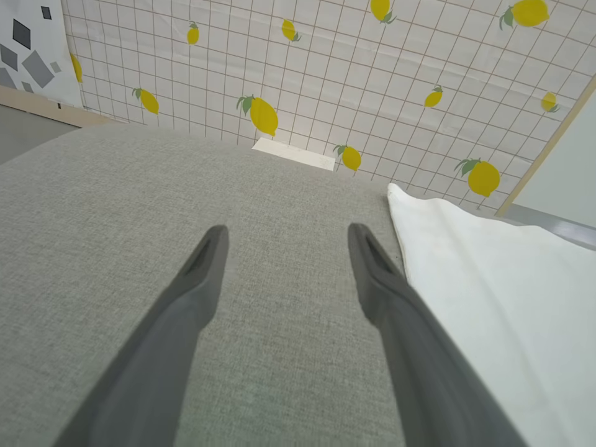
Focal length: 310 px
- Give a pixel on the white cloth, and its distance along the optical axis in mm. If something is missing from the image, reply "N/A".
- (531,310), 217 mm
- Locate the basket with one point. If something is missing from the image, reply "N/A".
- N/A
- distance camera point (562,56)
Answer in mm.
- 620 mm
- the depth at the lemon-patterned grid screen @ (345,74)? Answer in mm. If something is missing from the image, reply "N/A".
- 710 mm
